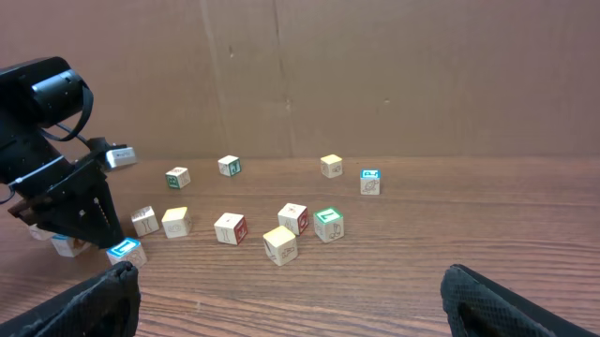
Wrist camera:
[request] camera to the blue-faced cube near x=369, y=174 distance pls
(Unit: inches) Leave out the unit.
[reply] 18.9
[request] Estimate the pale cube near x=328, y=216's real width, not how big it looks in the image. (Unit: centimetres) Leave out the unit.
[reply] 3.7
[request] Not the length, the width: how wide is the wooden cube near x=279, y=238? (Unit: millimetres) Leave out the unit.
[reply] 41
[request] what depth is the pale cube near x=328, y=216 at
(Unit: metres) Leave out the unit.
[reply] 0.390
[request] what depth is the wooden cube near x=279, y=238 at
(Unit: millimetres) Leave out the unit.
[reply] 363
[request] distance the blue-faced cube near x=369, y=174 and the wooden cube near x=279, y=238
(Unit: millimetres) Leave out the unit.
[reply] 193
